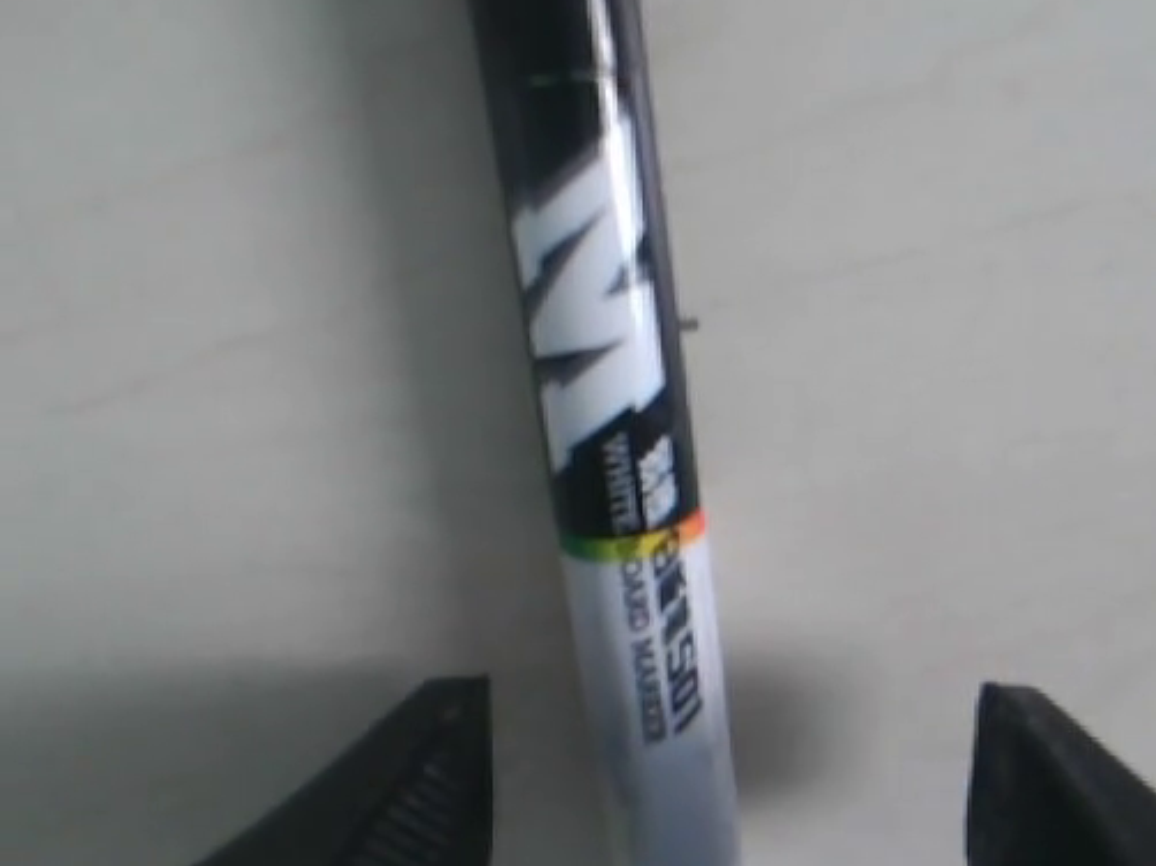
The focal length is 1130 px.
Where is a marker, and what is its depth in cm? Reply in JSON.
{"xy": [560, 38], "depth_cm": 9.5}
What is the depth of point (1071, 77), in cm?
11.1
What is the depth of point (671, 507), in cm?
10.9
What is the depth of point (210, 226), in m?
0.109
